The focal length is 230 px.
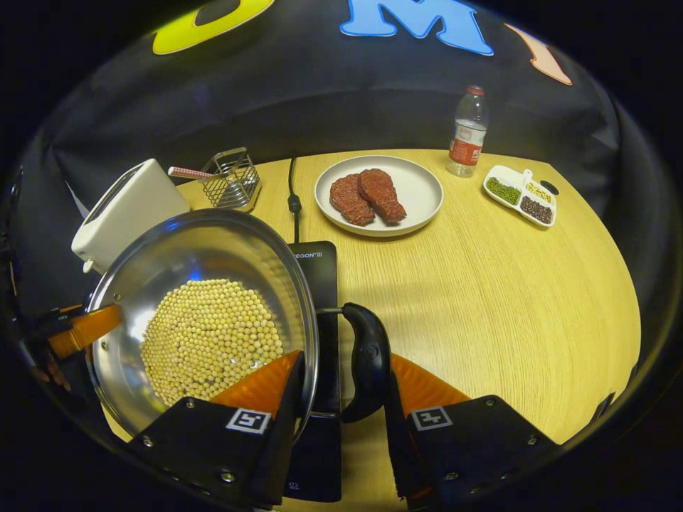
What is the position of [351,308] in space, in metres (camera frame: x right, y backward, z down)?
(0.006, -0.140, 0.038)

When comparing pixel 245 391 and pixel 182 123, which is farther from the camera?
pixel 182 123

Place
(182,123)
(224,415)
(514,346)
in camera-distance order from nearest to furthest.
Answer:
1. (224,415)
2. (514,346)
3. (182,123)

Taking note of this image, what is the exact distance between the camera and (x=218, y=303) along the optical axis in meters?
0.209

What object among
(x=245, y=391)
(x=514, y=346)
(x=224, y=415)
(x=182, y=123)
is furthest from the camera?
(x=182, y=123)

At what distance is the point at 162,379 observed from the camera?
0.149 meters

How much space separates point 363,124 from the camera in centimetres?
41.7

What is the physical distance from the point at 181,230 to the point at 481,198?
0.462m

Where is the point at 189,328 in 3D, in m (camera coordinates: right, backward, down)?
(-0.161, -0.191, 0.087)

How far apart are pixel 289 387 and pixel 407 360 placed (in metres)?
0.071

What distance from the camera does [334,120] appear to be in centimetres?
40.6

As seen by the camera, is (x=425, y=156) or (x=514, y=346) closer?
(x=514, y=346)

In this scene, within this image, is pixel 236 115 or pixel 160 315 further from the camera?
pixel 236 115

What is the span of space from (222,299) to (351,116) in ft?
1.488

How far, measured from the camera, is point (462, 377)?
0.189 metres

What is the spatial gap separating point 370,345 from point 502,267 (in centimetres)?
26.2

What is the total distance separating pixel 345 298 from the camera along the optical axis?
26.9 cm

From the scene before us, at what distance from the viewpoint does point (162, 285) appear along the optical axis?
0.695 ft

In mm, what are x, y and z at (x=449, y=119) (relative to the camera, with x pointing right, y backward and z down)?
(250, -392, -359)

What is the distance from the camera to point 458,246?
0.296 meters

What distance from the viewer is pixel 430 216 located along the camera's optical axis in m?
0.298

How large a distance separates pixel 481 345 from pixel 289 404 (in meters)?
0.227

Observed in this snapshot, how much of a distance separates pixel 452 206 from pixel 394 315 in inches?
9.16
